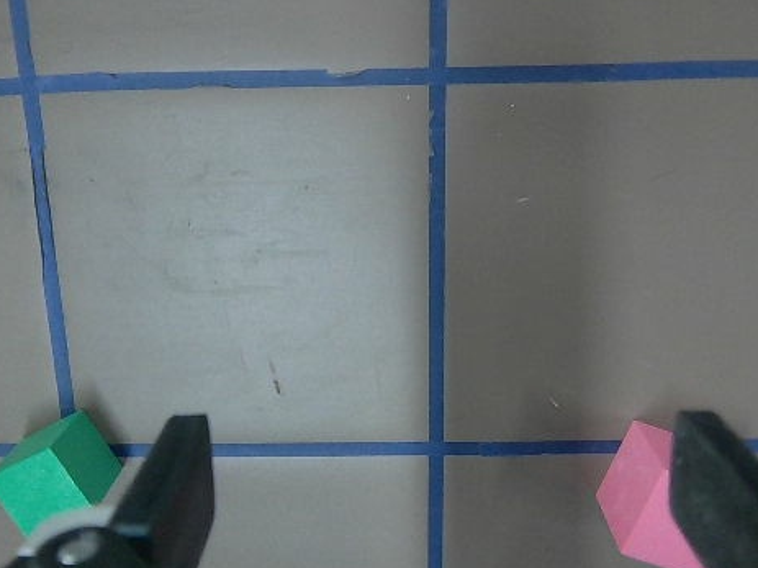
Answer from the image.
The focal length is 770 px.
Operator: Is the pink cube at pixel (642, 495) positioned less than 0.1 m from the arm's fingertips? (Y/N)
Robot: N
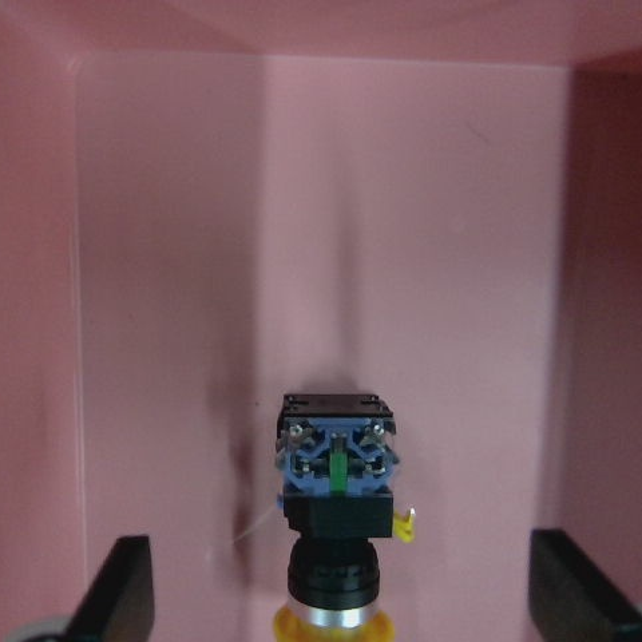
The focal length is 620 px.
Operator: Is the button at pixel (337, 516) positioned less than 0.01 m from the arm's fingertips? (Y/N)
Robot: N
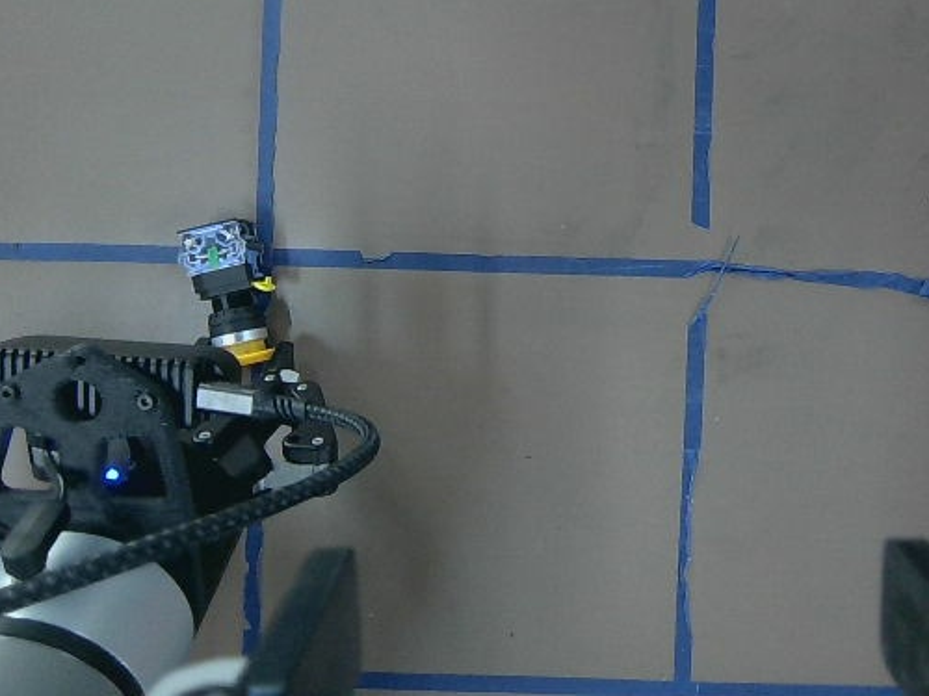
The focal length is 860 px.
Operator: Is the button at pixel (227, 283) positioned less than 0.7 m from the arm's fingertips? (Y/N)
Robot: Y
